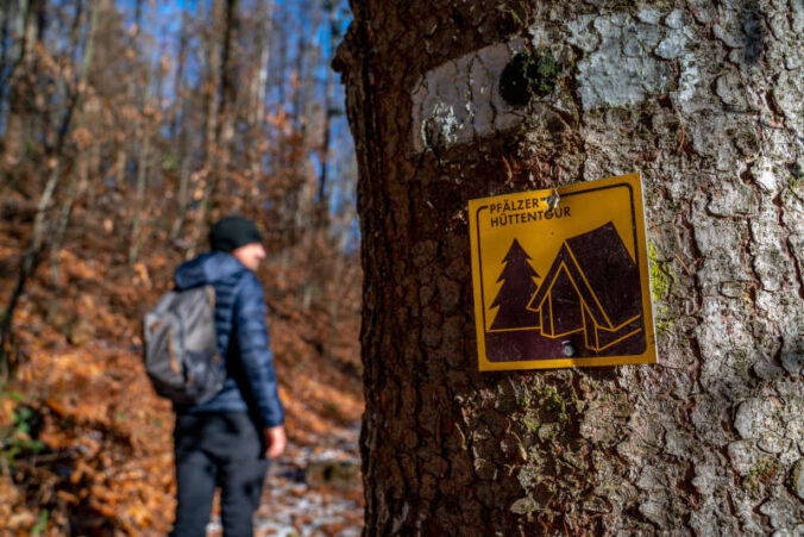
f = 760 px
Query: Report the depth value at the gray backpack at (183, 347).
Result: 271.4 cm
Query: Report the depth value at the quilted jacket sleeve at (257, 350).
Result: 281.0 cm
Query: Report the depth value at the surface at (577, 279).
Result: 105.9 cm
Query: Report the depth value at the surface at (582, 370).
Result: 106.2 cm
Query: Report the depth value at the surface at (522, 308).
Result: 109.6 cm
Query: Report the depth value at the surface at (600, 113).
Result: 107.4 cm
